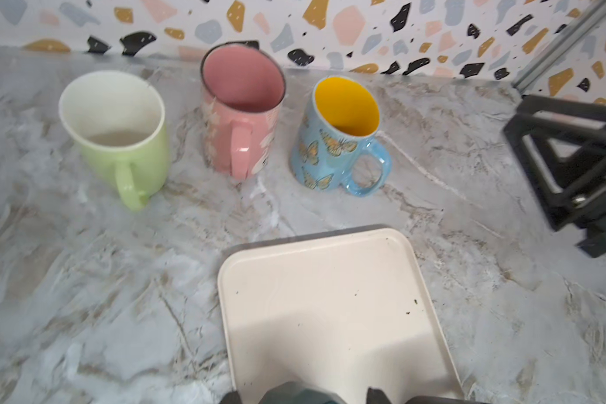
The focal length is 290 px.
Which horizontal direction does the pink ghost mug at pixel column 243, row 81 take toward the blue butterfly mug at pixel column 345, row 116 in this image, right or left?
Right.
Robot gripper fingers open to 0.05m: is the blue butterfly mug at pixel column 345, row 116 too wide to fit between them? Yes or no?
Yes.
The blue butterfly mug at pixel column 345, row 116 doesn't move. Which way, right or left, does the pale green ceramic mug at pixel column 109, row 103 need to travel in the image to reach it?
Right.
